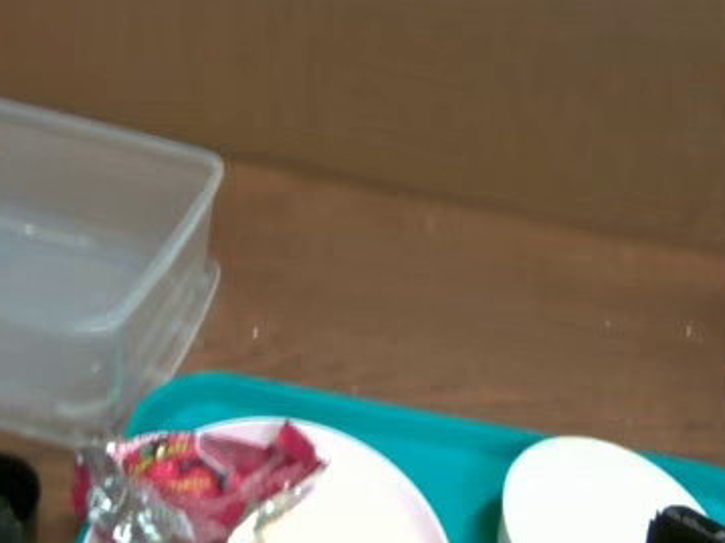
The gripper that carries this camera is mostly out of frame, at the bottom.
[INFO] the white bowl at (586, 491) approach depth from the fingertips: 204mm
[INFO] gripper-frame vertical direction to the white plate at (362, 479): down
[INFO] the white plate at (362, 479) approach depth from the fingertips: 222mm
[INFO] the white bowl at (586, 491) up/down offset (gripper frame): down by 180mm
